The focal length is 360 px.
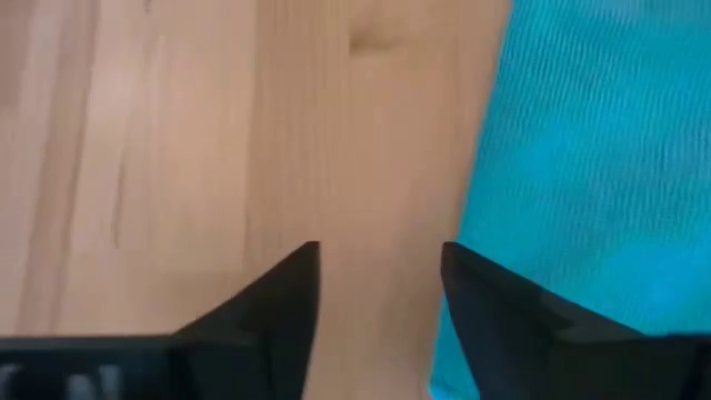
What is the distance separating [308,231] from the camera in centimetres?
15.2

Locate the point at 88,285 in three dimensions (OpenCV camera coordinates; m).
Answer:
(-0.126, 0.040, 0.169)

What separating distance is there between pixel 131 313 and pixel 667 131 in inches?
8.96

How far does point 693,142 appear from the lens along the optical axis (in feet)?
0.41

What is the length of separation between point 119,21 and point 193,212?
121 mm

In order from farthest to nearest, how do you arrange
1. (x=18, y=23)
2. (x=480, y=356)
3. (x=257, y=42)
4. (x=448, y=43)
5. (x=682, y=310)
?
(x=18, y=23)
(x=257, y=42)
(x=448, y=43)
(x=682, y=310)
(x=480, y=356)

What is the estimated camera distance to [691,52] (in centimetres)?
13.0

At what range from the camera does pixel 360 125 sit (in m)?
0.16

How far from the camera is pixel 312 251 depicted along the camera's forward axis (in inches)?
3.80

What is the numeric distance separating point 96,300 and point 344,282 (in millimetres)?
119

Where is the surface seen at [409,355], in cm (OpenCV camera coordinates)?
(2.1, 5.8, 13.5)

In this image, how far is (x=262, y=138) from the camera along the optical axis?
0.540 feet

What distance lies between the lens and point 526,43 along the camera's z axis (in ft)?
0.47

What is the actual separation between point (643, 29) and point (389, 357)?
15.7 centimetres

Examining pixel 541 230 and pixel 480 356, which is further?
pixel 541 230

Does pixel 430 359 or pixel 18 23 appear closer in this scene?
pixel 430 359

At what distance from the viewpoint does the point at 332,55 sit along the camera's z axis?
165 mm

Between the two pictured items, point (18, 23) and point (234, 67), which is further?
point (18, 23)

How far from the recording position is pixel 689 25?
0.13 metres

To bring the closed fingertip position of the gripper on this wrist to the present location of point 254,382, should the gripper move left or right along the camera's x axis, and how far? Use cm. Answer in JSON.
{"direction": "left", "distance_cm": 2.5}

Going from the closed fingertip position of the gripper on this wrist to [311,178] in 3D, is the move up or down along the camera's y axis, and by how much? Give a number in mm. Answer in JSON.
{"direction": "up", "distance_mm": 28}

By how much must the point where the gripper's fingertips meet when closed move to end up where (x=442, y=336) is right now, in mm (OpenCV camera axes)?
(22, 32, 25)

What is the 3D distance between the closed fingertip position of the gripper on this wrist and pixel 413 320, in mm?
41

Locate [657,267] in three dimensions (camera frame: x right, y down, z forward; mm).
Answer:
(103, 23, 121)

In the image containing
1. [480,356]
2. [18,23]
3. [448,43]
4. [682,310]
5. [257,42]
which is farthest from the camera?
[18,23]

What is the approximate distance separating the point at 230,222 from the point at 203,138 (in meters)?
0.04

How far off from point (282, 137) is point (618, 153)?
132 millimetres
